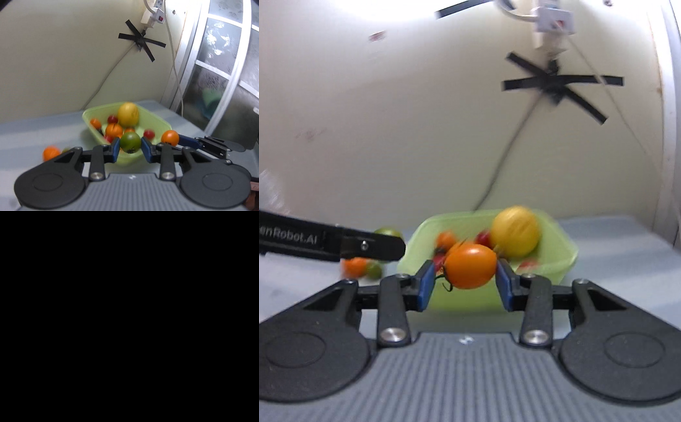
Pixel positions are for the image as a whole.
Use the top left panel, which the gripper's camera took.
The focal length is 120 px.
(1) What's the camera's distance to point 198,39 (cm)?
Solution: 44.8 centimetres
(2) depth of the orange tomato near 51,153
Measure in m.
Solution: 0.171 metres
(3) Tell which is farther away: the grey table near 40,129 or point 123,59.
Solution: point 123,59
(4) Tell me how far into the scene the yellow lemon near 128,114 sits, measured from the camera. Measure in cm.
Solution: 30.9 centimetres
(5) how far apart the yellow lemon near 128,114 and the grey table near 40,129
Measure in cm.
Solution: 24.2 centimetres
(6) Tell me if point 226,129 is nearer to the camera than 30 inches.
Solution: yes
